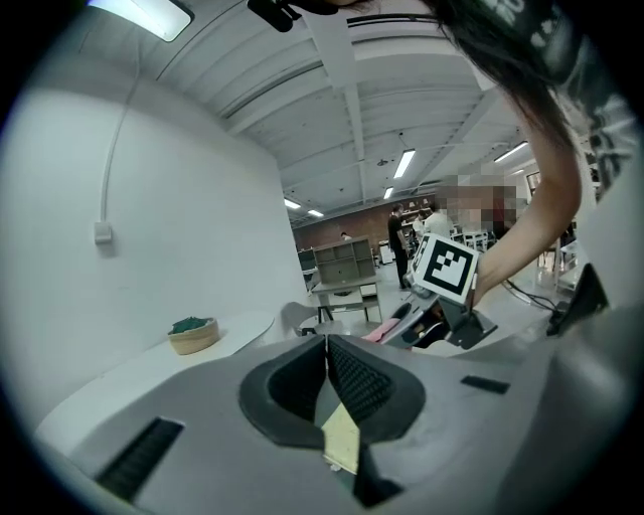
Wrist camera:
[request] Determine whether the surface at (x=229, y=278) or the surface at (x=340, y=247) is closer to the camera.
[reply] surface at (x=229, y=278)
[request] Tell me how far into the scene the surface at (x=360, y=195) sits, measured from the camera. In centimeters, please.
[reply] 467
[request] how much behind the surface at (x=264, y=322) is the surface at (x=373, y=154)
In centimeters, please.
[reply] 192
